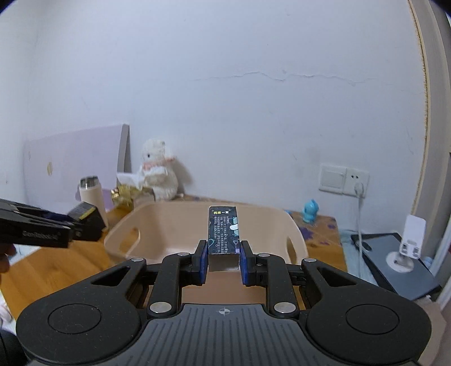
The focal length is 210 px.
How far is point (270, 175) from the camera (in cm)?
69.3
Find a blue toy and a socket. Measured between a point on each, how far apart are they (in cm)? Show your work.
Blue toy: pixel (310, 209), depth ~ 60.0 cm
Socket: pixel (354, 176), depth ~ 59.1 cm
Difference in the image plane ~ 19.2 cm
Depth difference = 60.0 - 59.1 = 0.9 cm
Distance = sqrt(difference in the image plane**2 + depth difference**2) = sqrt(19.2**2 + 0.9**2) = 19.2 cm
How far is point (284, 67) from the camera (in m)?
0.558
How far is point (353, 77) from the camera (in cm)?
49.0
